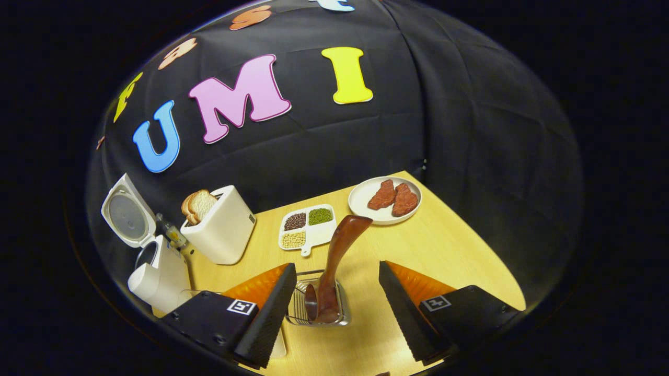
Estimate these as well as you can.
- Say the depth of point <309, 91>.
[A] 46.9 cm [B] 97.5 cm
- A
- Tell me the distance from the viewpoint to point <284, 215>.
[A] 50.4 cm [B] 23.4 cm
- A
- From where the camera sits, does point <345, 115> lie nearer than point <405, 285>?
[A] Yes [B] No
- B
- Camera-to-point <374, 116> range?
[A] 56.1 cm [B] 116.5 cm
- A
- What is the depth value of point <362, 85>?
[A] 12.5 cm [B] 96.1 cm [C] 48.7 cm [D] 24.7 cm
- C
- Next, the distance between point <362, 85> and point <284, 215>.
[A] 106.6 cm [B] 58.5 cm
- B
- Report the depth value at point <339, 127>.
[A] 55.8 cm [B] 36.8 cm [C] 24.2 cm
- A
